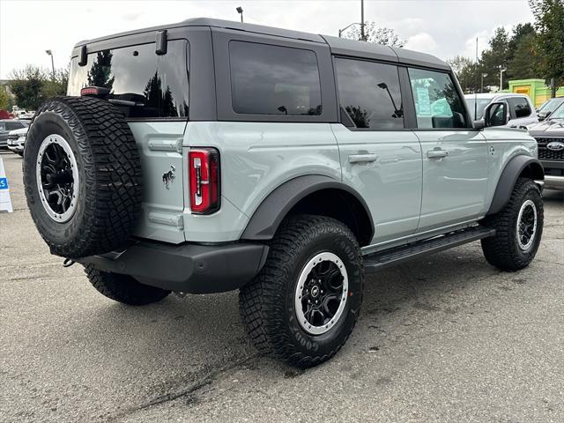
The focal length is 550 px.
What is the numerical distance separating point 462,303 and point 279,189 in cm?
216

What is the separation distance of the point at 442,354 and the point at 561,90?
112 feet

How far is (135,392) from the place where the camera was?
3035 mm

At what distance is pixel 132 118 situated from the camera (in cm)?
316

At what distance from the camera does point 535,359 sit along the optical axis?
3.34 m

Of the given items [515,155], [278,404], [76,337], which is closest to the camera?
[278,404]

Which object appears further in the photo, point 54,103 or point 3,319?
point 3,319

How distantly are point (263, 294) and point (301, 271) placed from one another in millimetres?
271

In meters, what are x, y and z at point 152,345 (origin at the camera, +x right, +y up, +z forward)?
(-0.87, -0.90, 3.67)

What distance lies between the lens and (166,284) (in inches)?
117

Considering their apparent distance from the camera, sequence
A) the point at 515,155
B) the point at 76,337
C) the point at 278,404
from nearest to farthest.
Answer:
the point at 278,404
the point at 76,337
the point at 515,155

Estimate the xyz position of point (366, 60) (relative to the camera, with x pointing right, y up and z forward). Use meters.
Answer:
(0.60, 1.08, 3.90)

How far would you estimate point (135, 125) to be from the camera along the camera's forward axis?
122 inches

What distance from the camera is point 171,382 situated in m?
3.16

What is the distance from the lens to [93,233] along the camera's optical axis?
2.82m

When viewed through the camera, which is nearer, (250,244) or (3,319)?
(250,244)

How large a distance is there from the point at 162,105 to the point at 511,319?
9.52ft

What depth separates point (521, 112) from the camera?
786cm

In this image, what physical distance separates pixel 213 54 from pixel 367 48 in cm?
149

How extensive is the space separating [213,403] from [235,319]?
3.96 ft

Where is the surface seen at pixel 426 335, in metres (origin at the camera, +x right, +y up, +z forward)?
(0.99, -0.85, 3.75)

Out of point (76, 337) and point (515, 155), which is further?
point (515, 155)

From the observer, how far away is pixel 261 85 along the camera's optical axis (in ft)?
10.3
